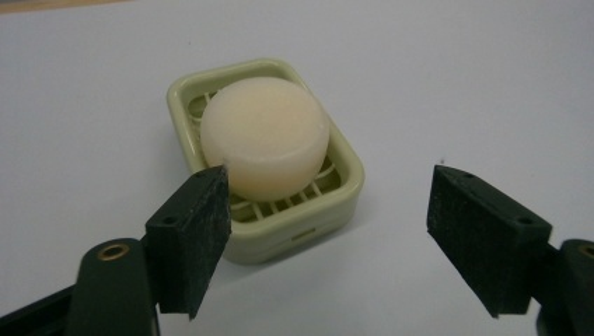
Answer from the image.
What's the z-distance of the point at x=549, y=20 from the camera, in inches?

13.6 inches.

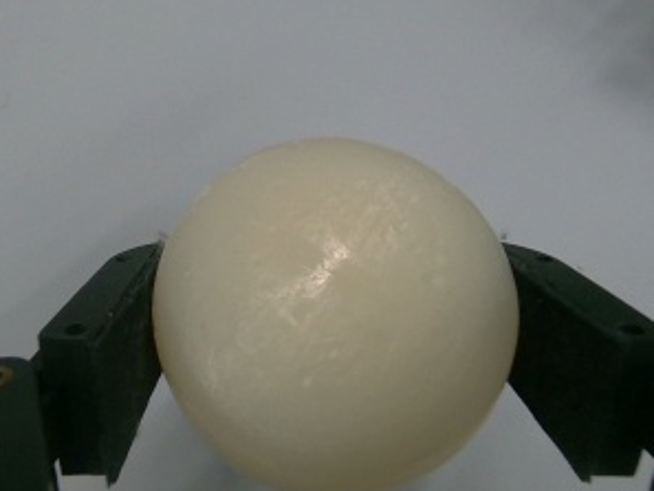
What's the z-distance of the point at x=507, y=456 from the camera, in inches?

5.6 inches.

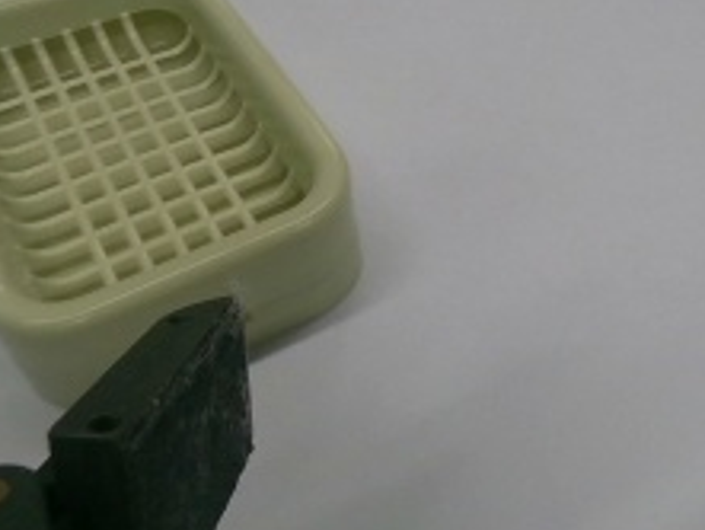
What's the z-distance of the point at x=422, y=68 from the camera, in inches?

9.2 inches.

